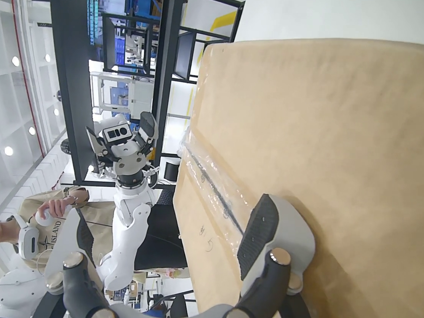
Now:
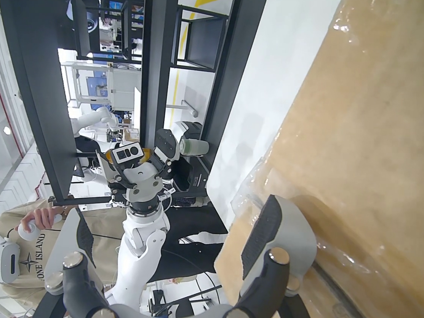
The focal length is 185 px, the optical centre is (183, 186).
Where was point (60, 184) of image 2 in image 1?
[80, 166]
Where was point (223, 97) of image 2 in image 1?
hidden
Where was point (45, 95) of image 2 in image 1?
[77, 96]
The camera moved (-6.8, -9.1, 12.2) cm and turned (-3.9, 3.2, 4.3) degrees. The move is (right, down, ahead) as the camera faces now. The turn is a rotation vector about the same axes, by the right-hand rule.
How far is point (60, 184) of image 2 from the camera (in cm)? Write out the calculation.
Match in image 1: (80, 166)
Lens distortion: small
Without the rotation = (80, 166) rotated by (3.9, -3.2, -4.3) degrees = (63, 161)
Parallax in y = 161 - 184 = -23 px
Pixels from centre = 161 - 186 = -25 px
Depth = (focal length · move down - pixels from centre · move ahead) / parallax = (185 · (-9.1) - (-25) · 12.2) / (-23) = (-1683.5 - (-305)) / (-23) = -1378.5 / (-23) = 59.9 cm
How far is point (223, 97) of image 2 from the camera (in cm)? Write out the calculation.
Match in image 1: hidden, so can't triangulate
Depth ≈ 84.7 cm
